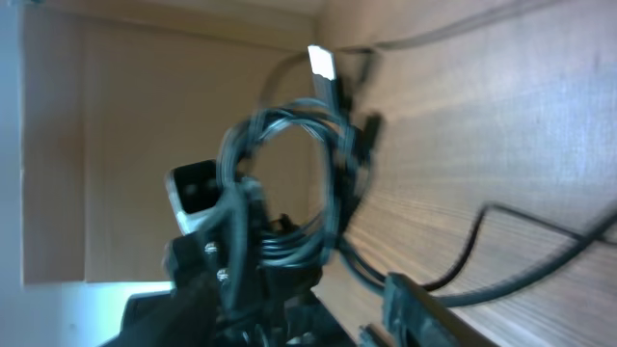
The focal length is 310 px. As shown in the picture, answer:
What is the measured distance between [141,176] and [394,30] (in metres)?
0.715

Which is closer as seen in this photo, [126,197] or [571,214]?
[571,214]

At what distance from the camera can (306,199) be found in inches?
36.37

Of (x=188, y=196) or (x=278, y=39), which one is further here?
(x=278, y=39)

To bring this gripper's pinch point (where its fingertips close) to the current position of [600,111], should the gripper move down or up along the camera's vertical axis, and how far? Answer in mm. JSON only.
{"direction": "up", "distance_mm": 81}

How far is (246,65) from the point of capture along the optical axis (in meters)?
0.887

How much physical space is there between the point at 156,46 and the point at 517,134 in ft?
2.836

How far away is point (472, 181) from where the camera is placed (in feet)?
1.125

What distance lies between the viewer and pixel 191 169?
0.848 feet

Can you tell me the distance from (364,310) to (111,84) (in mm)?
826

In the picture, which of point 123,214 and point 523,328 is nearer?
point 523,328

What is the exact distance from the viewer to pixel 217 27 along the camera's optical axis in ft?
2.838

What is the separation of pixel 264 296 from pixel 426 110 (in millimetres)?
337

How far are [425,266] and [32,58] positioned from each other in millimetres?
1006

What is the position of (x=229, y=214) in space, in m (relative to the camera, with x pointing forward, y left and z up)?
(0.184, 0.044, -0.025)

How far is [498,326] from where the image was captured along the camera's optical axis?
30.6 centimetres

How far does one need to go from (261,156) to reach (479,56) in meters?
0.643

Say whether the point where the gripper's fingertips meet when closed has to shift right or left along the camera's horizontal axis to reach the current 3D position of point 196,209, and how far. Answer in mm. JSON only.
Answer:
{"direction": "left", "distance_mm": 87}

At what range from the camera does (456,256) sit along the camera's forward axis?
36.2 cm

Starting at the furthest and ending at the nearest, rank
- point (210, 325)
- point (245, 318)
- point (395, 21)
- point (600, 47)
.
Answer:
1. point (395, 21)
2. point (600, 47)
3. point (245, 318)
4. point (210, 325)

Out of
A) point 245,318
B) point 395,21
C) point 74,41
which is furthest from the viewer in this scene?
point 74,41

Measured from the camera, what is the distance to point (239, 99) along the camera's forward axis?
0.885 metres

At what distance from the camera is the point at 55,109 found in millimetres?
793

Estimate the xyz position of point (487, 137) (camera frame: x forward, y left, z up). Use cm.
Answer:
(32.7, -19.2, 3.7)

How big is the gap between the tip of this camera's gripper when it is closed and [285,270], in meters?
0.106

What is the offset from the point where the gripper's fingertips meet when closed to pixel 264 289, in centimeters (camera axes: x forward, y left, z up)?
(10.1, 2.5, -3.9)

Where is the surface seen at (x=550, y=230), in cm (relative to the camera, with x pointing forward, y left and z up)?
(26.2, -20.8, -4.9)
